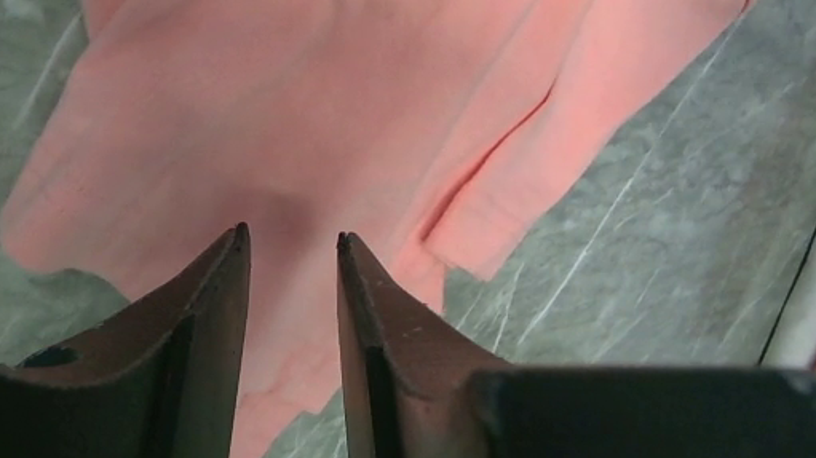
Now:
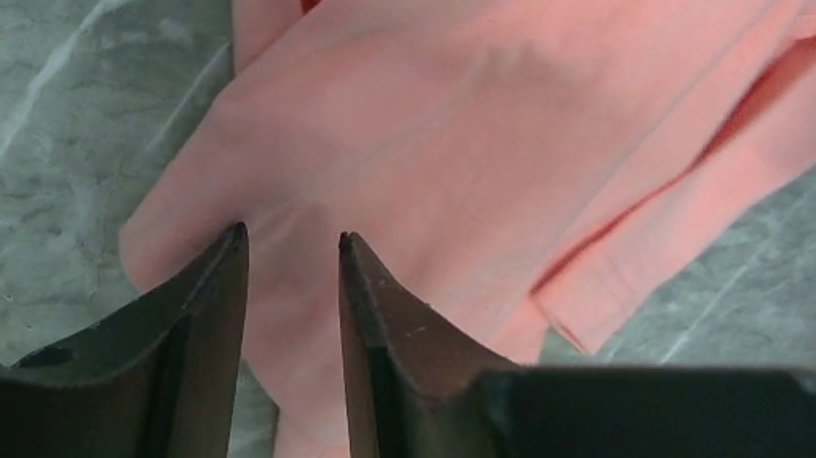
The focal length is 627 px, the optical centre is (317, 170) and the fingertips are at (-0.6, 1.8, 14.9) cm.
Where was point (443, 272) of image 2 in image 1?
[324, 212]
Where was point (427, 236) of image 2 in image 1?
[303, 181]
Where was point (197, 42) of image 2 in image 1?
[47, 16]
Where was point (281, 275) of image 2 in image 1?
[168, 234]
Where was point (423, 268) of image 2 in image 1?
[306, 212]
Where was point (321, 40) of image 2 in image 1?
[166, 1]
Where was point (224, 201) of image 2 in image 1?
[98, 170]
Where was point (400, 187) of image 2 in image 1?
[269, 136]
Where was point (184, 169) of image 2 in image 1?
[54, 143]
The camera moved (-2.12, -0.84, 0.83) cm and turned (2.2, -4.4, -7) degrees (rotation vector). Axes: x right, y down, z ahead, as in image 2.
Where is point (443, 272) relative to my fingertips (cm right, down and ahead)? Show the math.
In image 1: (324, 212)
Lens distortion: small
Without the rotation = (324, 212) rotated by (-2.2, 4.4, 7) degrees = (366, 240)
Parallax in x = 366 - 443 = -77 px
Pixels from centre = 366 - 317 = 49 px
Depth = (focal length * move right - pixels from centre * move ahead) / parallax = (627 * (-2.12) - 49 * 0.83) / (-77) = (-1329.24 - 40.67) / (-77) = -1369.91 / (-77) = 17.8 cm
Right of the camera = (x - centre x) * depth / focal length = (443 - 317) * 17.8 / 627 = 3.6 cm
Down from the camera = (y - centre y) * depth / focal length = (272 - 170) * 17.8 / 627 = 2.9 cm
Offset = (right, down, depth) - fingertips = (3.6, 2.9, 17.8) - (-0.6, 1.8, 14.9) = (4.2, 1.1, 2.9) cm
Would the fingertips close on that exact spot? no
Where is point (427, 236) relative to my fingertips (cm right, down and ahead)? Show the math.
In image 1: (303, 181)
Lens distortion: small
Without the rotation = (303, 181) rotated by (-2.2, 4.4, 7) degrees = (348, 206)
Parallax in x = 348 - 427 = -79 px
Pixels from centre = 348 - 317 = 31 px
Depth = (focal length * move right - pixels from centre * move ahead) / parallax = (627 * (-2.12) - 31 * 0.83) / (-79) = (-1329.24 - 25.73) / (-79) = -1354.97 / (-79) = 17.2 cm
Right of the camera = (x - centre x) * depth / focal length = (427 - 317) * 17.2 / 627 = 3.0 cm
Down from the camera = (y - centre y) * depth / focal length = (236 - 170) * 17.2 / 627 = 1.8 cm
Offset = (right, down, depth) - fingertips = (3.0, 1.8, 17.2) - (-0.6, 1.8, 14.9) = (3.6, 0.0, 2.3) cm
Would the fingertips close on that exact spot? maybe
